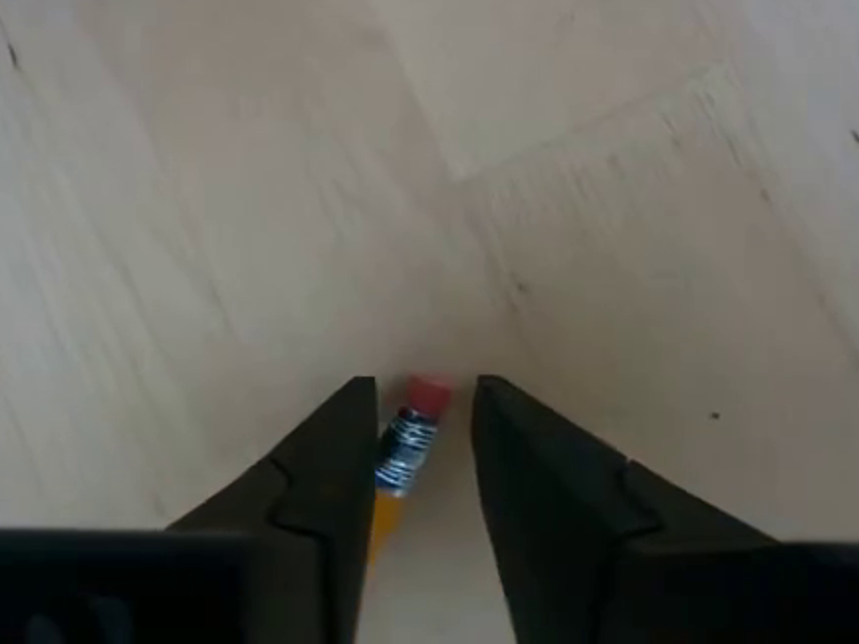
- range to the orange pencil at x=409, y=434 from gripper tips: 0.5 in.
